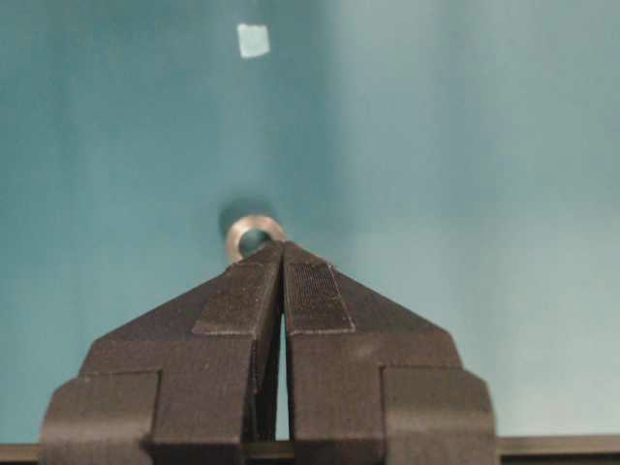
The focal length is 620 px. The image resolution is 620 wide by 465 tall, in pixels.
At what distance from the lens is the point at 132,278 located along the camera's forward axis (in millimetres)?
234

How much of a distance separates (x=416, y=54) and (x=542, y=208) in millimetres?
75

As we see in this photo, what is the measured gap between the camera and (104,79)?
231mm

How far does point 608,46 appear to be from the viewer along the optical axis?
9.07 inches

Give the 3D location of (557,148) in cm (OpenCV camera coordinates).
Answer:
(9.8, -3.0, 23.2)

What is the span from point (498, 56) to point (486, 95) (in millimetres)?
15

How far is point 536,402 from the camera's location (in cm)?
23.6

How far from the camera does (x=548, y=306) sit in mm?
234

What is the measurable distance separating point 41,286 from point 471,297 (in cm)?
16.3

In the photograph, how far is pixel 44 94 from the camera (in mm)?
231

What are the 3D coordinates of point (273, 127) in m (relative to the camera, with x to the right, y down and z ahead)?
(-0.009, -0.038, 0.232)

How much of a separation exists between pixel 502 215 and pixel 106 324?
0.512 ft

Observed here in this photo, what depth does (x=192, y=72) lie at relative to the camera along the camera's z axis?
0.230 m

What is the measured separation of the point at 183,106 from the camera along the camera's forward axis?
23.0cm

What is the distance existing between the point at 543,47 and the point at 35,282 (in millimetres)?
211

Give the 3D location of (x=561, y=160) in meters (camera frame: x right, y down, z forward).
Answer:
(0.099, -0.026, 0.232)

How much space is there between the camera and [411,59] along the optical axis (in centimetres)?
23.1

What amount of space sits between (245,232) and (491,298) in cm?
9.6
